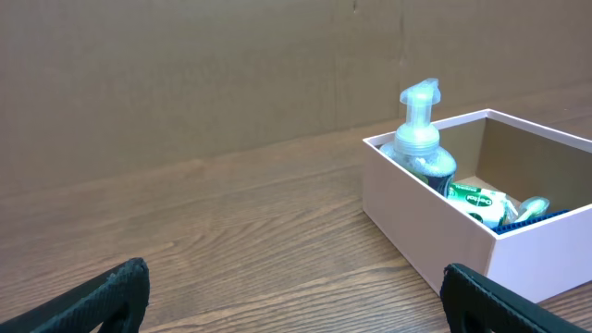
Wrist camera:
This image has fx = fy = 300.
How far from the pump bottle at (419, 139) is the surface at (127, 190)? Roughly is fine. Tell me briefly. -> Estimated: 48 cm.
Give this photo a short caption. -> Open box of toiletry-like items on a table
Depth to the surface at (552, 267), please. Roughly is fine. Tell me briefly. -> 24 cm.
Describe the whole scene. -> An open, pale box sits on the right side of a brown wood-grain surface, holding a clear pump bottle and a few smaller items, including something green and white. The rest of the surface is empty, with a plain brown backdrop behind it. Two dark gripper tips show at the bottom of the view.
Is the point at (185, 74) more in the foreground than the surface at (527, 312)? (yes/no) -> No
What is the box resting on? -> A wood-grain surface
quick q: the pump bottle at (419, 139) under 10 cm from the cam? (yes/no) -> No
